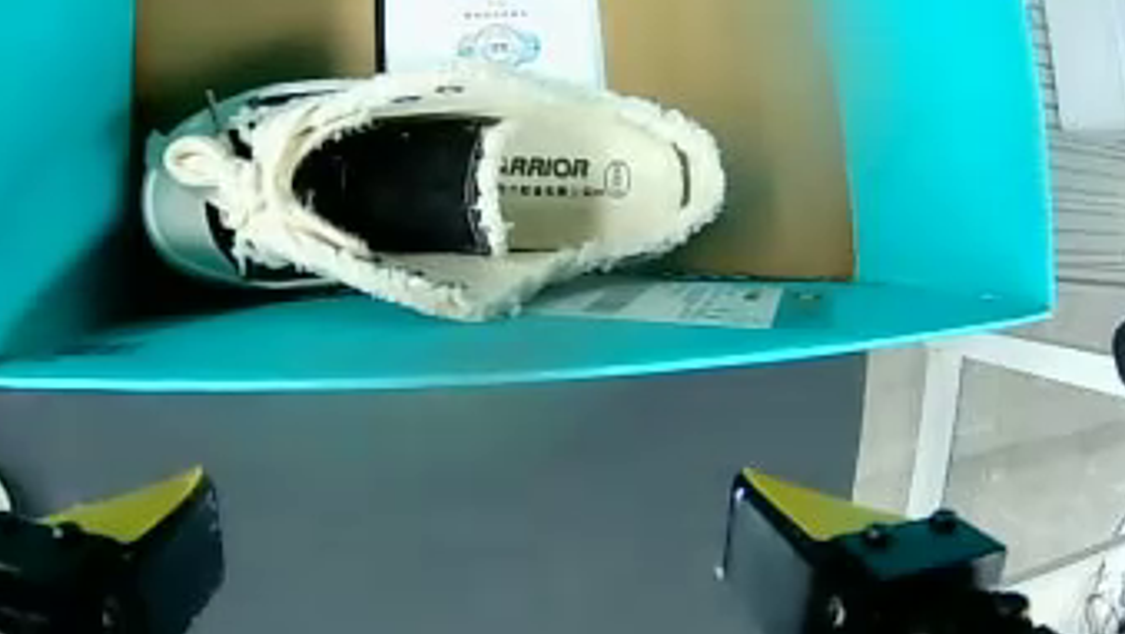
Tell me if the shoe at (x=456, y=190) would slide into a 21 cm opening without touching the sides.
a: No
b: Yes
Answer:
b
